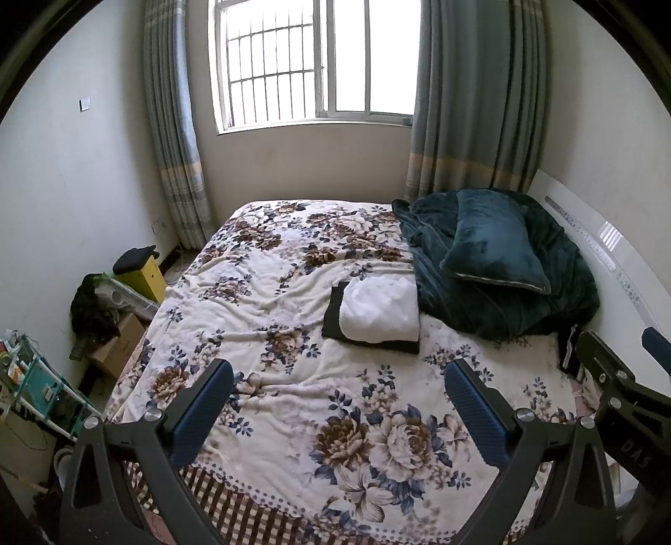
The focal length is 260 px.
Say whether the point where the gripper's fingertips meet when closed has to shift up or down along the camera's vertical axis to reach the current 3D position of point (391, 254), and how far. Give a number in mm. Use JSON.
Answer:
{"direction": "up", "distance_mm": 153}

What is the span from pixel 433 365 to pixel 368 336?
0.21m

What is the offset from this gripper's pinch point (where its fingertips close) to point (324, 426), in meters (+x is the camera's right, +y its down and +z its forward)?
(-0.031, 0.320, 0.425)

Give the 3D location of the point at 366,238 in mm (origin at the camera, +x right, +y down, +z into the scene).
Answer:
(142, -208, 1231)

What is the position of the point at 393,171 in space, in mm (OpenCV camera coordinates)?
(380, -748, 1611)

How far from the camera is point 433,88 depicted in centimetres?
111.0

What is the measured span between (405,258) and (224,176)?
1.57 meters

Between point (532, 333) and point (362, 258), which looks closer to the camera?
point (532, 333)

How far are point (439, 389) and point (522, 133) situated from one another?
1.57 meters

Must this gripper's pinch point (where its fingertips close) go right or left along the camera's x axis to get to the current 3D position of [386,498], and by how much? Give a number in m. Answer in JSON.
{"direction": "right", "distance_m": 0.107}

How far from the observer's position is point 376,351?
73.7cm

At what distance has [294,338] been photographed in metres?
0.77

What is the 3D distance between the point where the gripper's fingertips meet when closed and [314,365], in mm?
603

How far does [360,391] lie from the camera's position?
0.64 meters

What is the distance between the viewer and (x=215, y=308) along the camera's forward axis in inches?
33.80

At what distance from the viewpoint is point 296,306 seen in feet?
2.88

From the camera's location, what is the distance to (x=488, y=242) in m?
0.81

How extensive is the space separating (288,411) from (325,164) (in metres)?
1.56

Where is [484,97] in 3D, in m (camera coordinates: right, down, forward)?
(0.895, -1.118, 1.068)

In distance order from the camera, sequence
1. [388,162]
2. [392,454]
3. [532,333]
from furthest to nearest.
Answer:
[388,162] → [532,333] → [392,454]

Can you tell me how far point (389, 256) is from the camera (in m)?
1.12

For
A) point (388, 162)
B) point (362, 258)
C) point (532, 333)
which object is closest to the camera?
point (532, 333)

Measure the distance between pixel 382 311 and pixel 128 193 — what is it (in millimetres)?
2036

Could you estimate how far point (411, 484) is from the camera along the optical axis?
16.67 inches

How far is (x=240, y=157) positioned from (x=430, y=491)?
2128 millimetres

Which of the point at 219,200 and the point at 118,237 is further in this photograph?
the point at 219,200

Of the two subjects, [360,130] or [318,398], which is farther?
[360,130]
